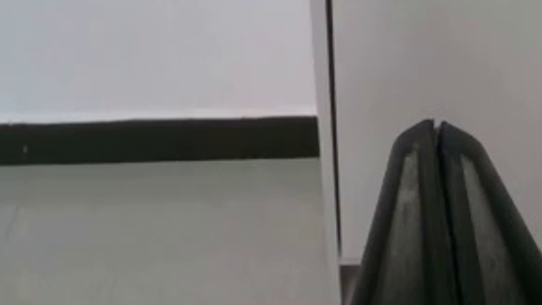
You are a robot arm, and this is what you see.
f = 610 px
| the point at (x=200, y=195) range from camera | 674 mm |
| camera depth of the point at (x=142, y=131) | 670 mm |
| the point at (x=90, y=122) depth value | 672 mm |
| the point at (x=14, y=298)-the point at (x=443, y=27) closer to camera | the point at (x=443, y=27) |
